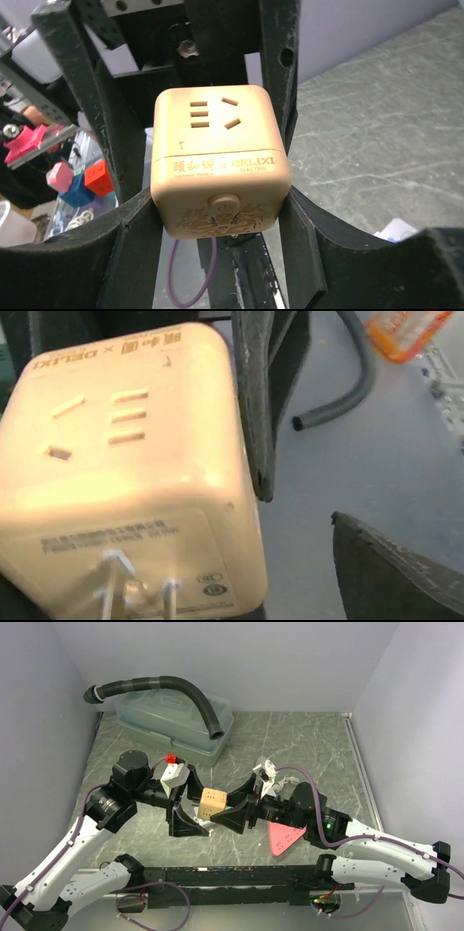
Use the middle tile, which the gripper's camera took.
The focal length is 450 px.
[request] What's the spacing between the jaw tips and the prongs at (x=112, y=616)?
[reply] 6.3 cm
